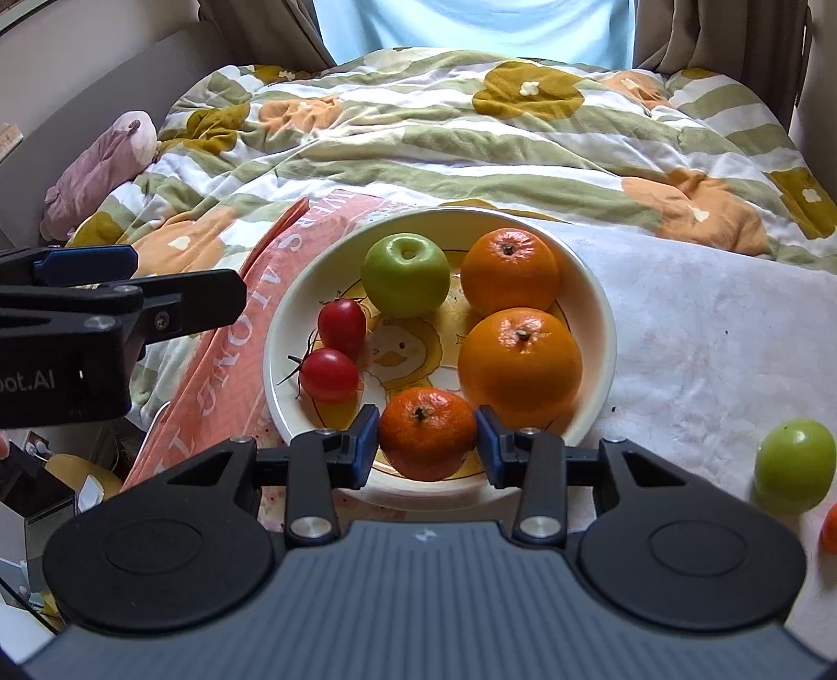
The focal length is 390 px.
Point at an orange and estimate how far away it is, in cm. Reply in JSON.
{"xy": [518, 357], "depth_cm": 16.9}
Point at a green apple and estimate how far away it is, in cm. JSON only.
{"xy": [405, 272], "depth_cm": 21.7}
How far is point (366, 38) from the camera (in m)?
1.214
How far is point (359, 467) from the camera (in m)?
0.096
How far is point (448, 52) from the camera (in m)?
0.901
